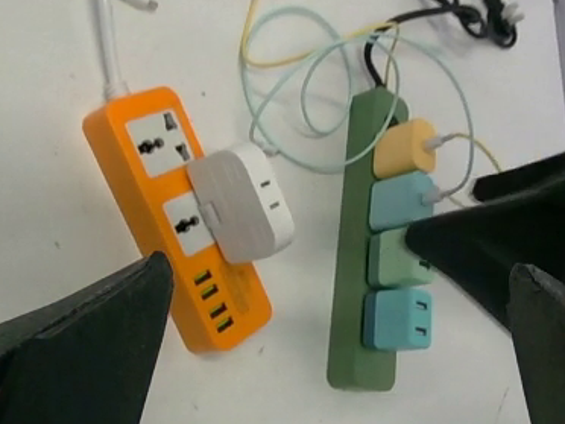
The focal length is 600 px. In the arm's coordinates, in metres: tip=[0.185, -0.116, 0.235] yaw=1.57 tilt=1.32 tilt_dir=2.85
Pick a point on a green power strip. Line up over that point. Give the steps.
Green power strip: at (347, 338)
Where the gripper would land: (11, 328)
Offset right in the picture ≈ 0.220 m
Offset up in the picture ≈ 0.011 m
Picture right, in the arm's axes = (cos(yaw), sin(yaw)) = (cos(1.57), sin(1.57)) = (0.001, 1.000)
Picture up, in the arm's axes = (-sin(yaw), cos(yaw)) = (-1.000, 0.001)
Move = offset right × picture right + offset up × picture up = 0.220 × (0.001, 1.000) + 0.011 × (-1.000, 0.001) = (-0.011, 0.220) m
New position = tip + move = (0.185, -0.116) + (-0.011, 0.220) = (0.174, 0.104) m
Length of the move = √((-0.011)² + 0.220²) = 0.220 m
Lined up before the move (within 0.02 m)? 0.220 ≥ 0.02, so no
